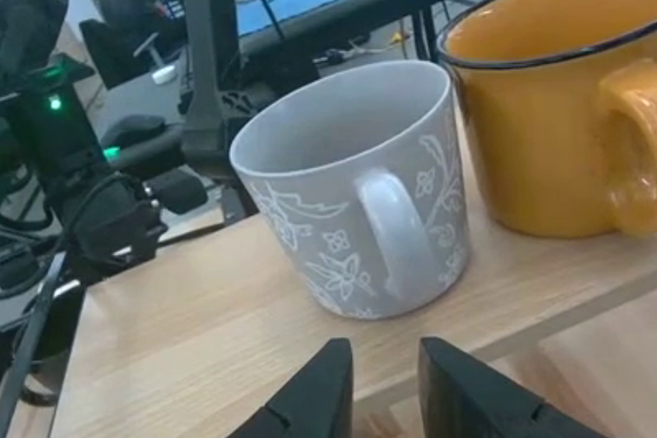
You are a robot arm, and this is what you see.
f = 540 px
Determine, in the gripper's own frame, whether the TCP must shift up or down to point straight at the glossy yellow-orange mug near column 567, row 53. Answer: up
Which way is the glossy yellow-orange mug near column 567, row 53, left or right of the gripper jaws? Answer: right
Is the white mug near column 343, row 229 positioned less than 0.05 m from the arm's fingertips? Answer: no
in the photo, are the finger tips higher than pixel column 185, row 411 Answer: yes
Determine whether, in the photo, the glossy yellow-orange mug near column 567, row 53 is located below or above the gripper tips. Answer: above
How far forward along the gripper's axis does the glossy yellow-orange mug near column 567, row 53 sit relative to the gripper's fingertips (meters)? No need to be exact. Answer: 0.11 m
